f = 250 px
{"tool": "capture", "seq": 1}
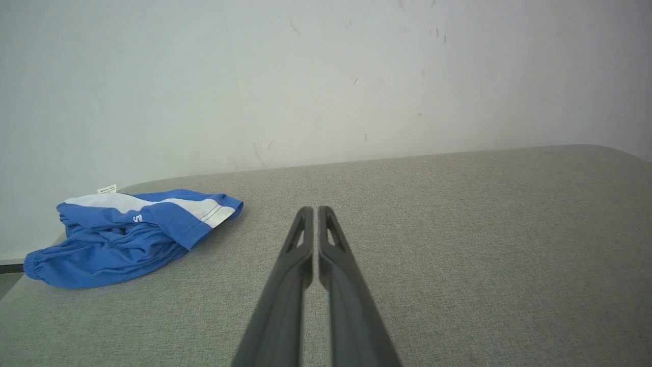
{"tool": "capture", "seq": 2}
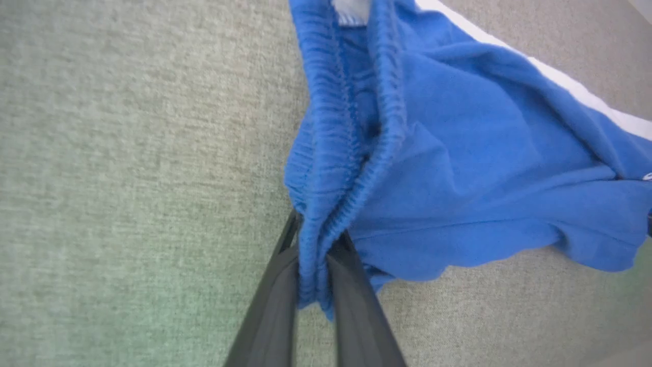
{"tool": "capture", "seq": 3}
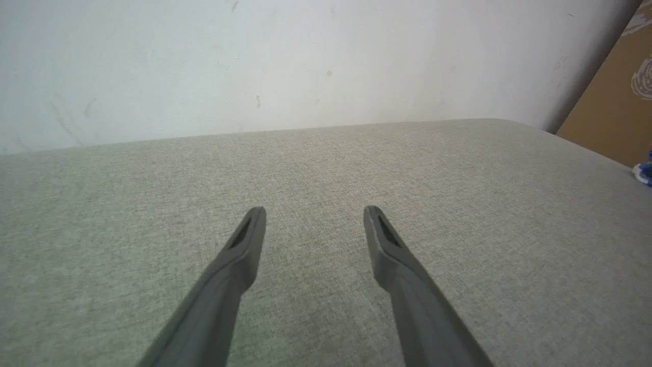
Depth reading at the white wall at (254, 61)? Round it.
38 cm.

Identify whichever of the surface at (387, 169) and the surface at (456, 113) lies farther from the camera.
The surface at (456, 113).

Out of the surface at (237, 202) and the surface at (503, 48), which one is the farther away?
The surface at (503, 48).

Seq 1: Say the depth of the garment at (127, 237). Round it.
26 cm.

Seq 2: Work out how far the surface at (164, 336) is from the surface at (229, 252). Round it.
4 cm.

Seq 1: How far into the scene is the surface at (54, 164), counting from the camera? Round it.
59 cm.

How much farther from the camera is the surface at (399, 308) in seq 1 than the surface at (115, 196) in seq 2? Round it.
14 cm.

